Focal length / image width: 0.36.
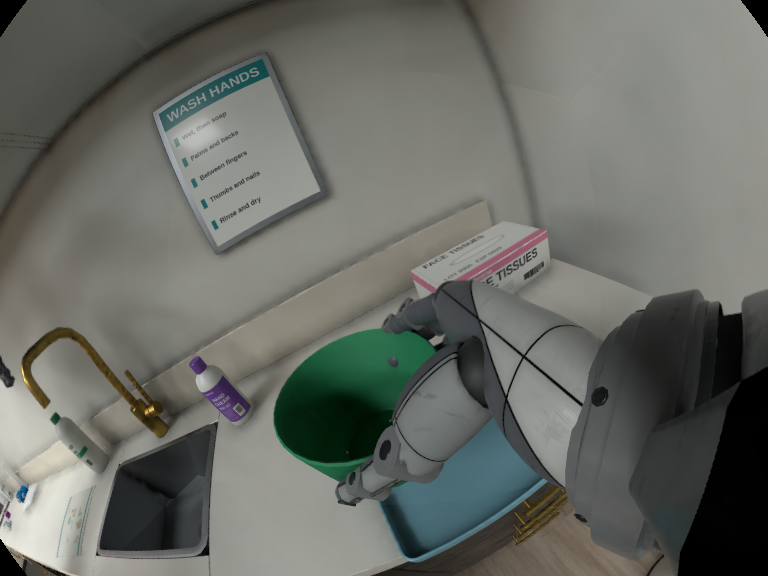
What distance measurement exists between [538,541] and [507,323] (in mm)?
1075

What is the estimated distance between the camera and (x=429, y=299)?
0.492 ft

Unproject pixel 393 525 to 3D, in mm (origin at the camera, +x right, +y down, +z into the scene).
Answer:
(8, 209, 180)

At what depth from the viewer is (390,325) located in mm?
200

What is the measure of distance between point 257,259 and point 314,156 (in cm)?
20.4

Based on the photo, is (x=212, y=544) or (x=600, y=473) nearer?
(x=600, y=473)

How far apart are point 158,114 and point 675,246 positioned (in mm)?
926

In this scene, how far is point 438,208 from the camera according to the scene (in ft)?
1.761

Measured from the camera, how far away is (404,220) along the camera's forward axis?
1.709 feet

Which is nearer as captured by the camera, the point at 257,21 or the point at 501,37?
the point at 257,21

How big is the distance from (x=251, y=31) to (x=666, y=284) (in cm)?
90.3

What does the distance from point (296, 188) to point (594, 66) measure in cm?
57.3

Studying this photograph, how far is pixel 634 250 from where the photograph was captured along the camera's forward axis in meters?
0.390

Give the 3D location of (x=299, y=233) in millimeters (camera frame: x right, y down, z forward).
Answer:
(-148, -95, 461)

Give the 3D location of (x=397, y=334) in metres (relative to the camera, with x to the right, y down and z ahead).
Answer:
(0.010, 0.034, 0.202)

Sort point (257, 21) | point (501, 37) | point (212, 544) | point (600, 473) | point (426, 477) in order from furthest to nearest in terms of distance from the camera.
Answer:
point (501, 37), point (257, 21), point (212, 544), point (426, 477), point (600, 473)

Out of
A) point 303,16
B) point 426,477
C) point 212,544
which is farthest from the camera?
point 303,16

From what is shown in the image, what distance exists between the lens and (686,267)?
28.0cm

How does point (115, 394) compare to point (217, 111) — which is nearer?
point (217, 111)

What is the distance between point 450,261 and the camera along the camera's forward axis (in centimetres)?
43.4

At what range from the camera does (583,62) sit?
0.276 meters

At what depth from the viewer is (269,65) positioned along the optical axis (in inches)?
12.93

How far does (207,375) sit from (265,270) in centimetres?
20.9
